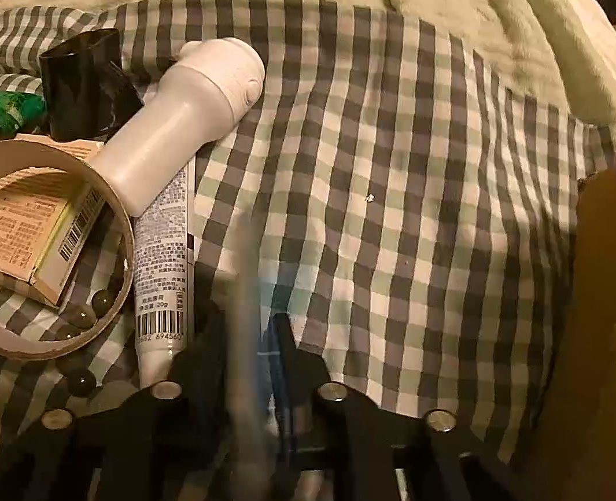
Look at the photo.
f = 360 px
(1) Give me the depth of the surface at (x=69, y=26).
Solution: 164 mm
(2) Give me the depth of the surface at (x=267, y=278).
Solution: 146 mm
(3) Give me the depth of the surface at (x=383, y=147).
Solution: 168 mm
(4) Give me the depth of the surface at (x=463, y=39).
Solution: 169 mm
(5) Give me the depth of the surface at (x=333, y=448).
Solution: 69 mm
